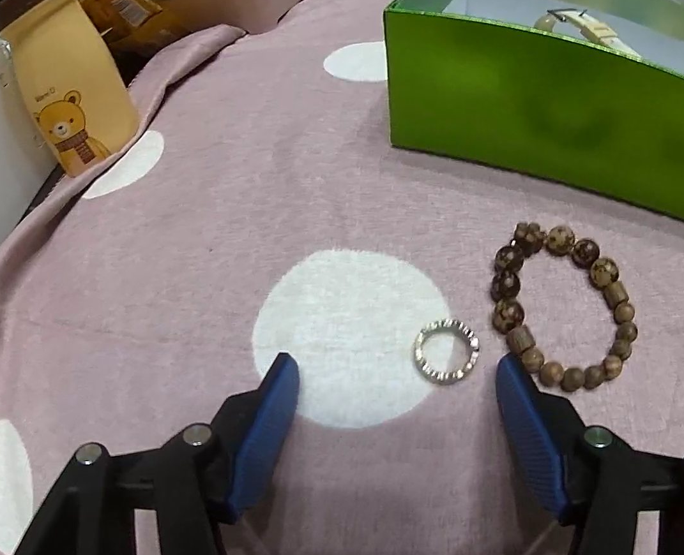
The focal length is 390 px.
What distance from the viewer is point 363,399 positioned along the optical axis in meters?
0.123

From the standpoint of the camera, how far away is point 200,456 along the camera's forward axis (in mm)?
73

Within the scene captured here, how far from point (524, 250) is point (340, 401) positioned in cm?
9.1

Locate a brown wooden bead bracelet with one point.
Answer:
(565,307)

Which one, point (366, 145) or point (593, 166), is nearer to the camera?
point (593, 166)

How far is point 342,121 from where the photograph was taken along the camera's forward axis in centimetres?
20.7

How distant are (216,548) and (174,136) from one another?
23.5cm

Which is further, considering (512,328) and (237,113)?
(237,113)

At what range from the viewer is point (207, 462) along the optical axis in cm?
7.4

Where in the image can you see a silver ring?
[445,351]

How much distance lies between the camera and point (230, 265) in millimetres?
160

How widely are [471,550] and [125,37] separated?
411 millimetres

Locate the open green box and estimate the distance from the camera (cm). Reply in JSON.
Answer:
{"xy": [617, 121], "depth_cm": 12.1}

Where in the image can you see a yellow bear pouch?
(69, 77)

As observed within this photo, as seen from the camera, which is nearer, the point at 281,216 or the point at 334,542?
the point at 334,542

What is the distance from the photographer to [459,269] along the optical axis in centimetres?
14.5

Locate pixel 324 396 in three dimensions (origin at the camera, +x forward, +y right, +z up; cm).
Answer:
(12.5, -0.6, -3.9)

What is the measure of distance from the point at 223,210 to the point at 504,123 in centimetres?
13.4

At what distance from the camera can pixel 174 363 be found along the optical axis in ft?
0.453

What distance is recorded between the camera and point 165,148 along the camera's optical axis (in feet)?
0.717

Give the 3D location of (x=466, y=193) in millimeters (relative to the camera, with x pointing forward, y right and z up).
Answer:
(166, 55, 37)
